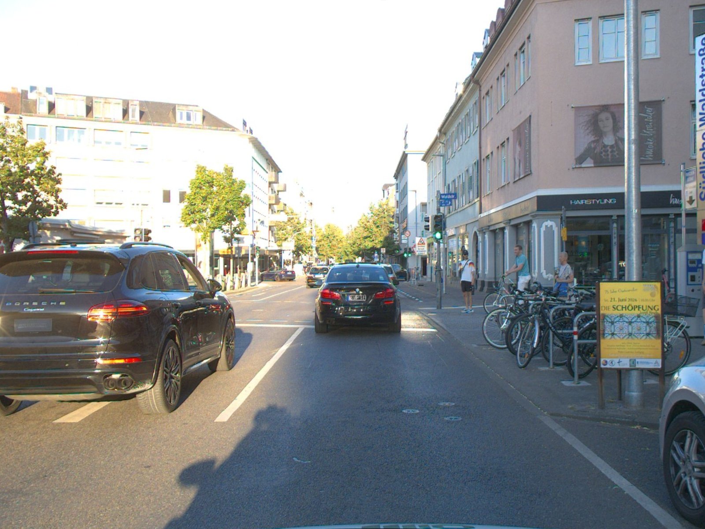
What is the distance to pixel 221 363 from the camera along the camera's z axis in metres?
9.80

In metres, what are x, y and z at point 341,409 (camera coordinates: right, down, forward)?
(-0.11, 1.44, 7.48)

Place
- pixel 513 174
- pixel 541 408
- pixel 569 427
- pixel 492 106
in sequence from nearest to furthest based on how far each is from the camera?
pixel 569 427 → pixel 541 408 → pixel 513 174 → pixel 492 106

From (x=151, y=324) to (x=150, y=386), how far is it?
57 cm

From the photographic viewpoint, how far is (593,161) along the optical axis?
25.2 meters

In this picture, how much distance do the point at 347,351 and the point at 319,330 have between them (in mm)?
2920

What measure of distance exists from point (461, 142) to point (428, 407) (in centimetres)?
3994

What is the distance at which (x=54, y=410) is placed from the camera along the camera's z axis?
757 cm

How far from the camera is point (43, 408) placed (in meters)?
7.73

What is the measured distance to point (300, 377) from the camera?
31.7 ft

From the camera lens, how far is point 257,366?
10.6m

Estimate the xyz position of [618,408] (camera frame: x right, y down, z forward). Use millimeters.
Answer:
(2717, 1400, 7158)

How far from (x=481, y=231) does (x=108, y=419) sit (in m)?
32.2

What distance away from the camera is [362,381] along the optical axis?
926 centimetres

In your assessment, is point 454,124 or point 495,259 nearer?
point 495,259

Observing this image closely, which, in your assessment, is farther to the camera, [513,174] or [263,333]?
[513,174]

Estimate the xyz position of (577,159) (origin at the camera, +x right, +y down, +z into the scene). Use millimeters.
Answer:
(8159, -3632, 25462)

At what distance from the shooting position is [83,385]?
20.6 ft

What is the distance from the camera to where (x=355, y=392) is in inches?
334

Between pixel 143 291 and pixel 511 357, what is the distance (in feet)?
20.6

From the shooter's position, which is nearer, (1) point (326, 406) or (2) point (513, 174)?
(1) point (326, 406)

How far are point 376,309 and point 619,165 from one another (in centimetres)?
1441

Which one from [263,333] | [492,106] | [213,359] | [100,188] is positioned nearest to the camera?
[213,359]
